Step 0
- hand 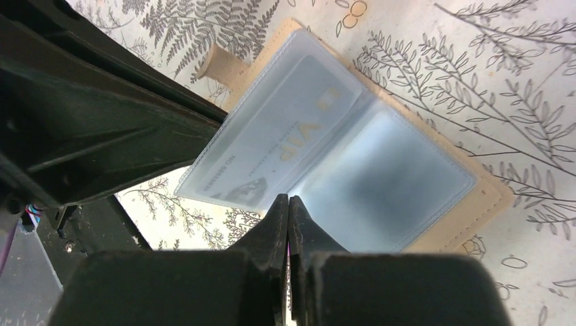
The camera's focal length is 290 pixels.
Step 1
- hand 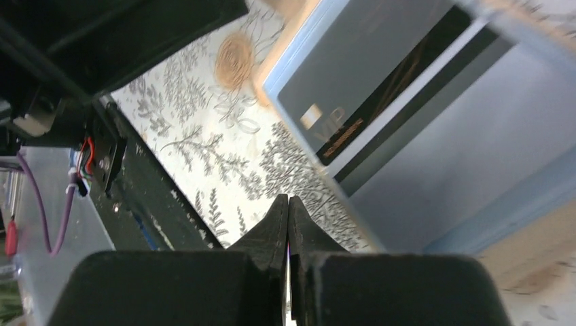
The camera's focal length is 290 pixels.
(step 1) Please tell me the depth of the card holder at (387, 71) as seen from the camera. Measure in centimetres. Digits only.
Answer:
13
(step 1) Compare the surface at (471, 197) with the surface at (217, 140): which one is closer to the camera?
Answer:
surface at (471, 197)
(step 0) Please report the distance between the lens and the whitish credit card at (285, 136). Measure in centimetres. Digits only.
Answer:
15
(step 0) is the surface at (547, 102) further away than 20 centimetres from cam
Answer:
no
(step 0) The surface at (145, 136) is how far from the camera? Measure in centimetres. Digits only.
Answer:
12
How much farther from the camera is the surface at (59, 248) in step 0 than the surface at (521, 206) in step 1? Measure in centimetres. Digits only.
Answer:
21
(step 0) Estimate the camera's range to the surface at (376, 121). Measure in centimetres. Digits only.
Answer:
16
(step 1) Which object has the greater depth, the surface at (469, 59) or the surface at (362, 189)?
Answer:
surface at (362, 189)
